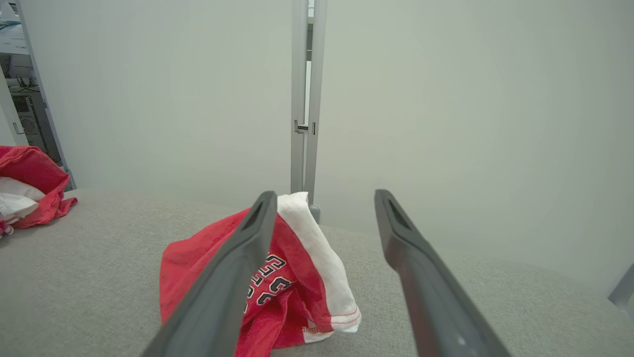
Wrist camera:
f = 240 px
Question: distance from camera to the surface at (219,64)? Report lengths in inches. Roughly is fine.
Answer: 27 inches

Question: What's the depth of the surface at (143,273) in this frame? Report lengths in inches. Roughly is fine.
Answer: 12 inches

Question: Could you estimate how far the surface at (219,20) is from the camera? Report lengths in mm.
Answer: 645 millimeters

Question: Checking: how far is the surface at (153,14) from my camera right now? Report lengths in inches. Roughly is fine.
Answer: 27 inches

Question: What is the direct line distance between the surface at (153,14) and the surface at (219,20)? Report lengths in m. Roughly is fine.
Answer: 0.21 meters

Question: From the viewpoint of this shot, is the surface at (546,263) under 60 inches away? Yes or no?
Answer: Yes

